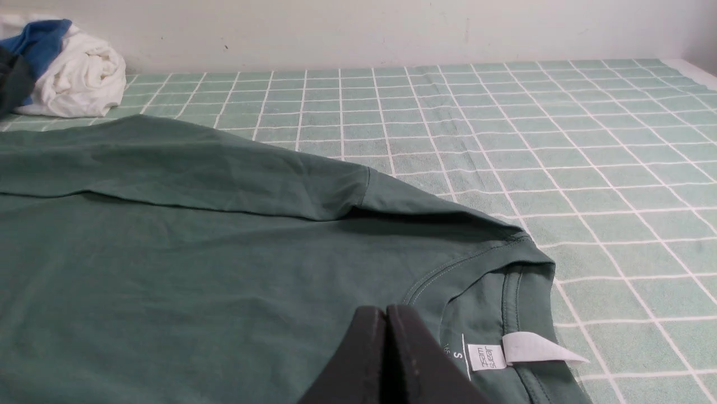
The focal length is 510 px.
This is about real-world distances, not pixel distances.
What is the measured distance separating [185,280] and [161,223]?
0.270 ft

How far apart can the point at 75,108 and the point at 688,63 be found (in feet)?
2.833

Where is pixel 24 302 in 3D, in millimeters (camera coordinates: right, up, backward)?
(-235, -62, -347)

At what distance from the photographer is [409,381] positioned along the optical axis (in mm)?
82

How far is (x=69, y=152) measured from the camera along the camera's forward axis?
49.3 cm

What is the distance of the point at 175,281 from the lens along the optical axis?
0.364 m

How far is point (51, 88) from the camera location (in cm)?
62.6

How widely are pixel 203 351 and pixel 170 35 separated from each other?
0.564 metres

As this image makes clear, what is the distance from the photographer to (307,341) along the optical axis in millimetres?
316

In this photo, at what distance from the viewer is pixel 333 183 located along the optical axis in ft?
1.510

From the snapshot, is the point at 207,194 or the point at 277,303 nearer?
the point at 277,303

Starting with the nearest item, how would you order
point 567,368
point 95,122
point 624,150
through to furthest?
point 567,368, point 624,150, point 95,122

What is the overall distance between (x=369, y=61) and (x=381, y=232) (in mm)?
434

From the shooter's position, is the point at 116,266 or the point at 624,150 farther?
the point at 624,150

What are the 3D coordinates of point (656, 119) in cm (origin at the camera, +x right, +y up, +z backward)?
(33.6, 10.7, -59.7)

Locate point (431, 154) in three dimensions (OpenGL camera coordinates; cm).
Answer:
(6.4, 5.9, -52.7)

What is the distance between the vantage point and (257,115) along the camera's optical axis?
61.3 cm

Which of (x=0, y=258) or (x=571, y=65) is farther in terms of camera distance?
(x=571, y=65)

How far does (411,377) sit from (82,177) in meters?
0.481

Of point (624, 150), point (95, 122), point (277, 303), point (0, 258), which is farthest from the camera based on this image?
point (95, 122)

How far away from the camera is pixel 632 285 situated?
35.6 centimetres

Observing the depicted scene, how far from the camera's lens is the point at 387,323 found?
10.3cm

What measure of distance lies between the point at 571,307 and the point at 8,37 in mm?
767
